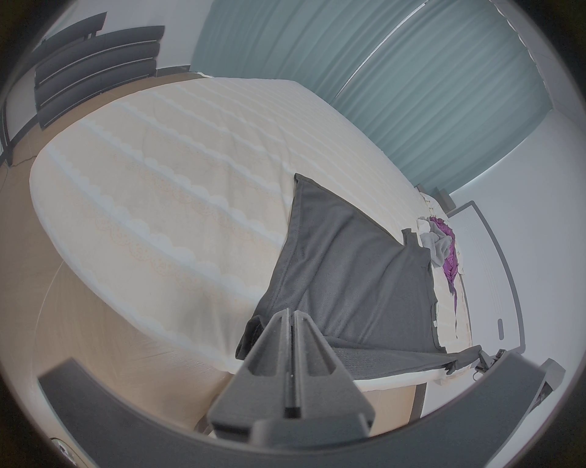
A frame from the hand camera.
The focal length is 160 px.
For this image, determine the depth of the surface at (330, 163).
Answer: 40.4 centimeters
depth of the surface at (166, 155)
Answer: 17.0 centimeters
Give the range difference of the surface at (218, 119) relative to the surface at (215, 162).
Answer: 5.0 centimeters
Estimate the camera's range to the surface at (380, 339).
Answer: 21.1 centimeters
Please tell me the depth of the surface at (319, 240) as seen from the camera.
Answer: 23.8 centimeters
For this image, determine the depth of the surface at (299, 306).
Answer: 17.3 centimeters
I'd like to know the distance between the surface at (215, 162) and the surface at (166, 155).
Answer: 7.3 centimeters
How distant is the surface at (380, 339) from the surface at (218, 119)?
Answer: 50.5 centimeters
